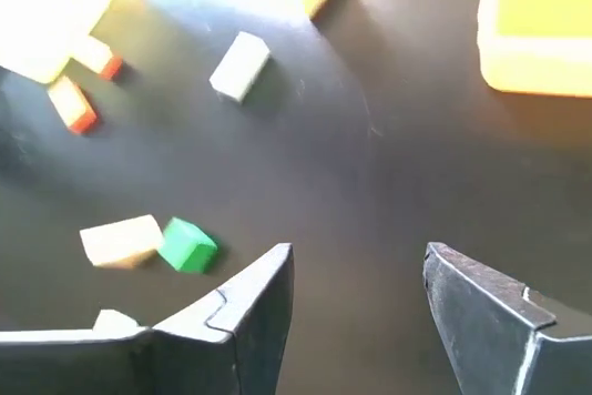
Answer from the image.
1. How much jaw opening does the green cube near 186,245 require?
47 millimeters
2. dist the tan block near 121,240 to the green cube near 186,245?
83 millimeters
